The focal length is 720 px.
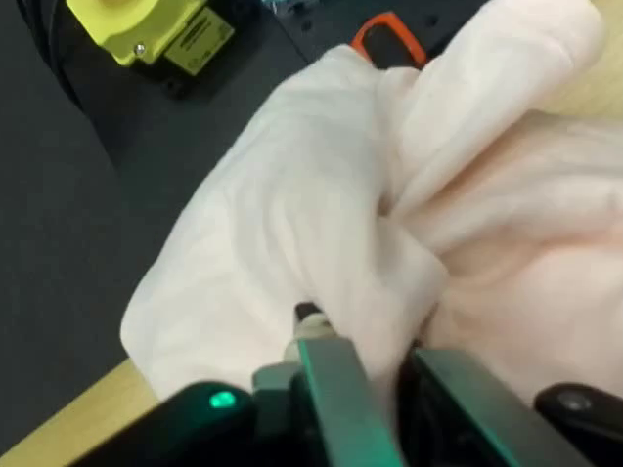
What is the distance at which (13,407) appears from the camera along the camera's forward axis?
173.2 cm

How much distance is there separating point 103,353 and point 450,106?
1.566 m

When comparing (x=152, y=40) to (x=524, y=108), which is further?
(x=152, y=40)

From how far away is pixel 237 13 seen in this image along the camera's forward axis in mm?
446

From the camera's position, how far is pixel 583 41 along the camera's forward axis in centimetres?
18.8

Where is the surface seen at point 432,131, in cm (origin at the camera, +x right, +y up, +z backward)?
(2.9, 2.5, -18.3)

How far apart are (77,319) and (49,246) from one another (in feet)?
0.715

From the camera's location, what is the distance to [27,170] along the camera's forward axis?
1.830 m

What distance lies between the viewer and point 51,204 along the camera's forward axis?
69.80 inches

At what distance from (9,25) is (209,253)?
2049mm

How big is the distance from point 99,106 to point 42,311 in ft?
4.486

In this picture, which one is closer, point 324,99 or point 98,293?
point 324,99

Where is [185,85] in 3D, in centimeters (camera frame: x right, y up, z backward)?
(-8.2, 9.6, -45.9)

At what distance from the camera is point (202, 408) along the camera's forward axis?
11.3 cm

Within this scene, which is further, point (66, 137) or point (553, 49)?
point (66, 137)

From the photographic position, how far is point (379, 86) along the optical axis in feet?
0.639

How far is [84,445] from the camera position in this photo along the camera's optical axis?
0.345m
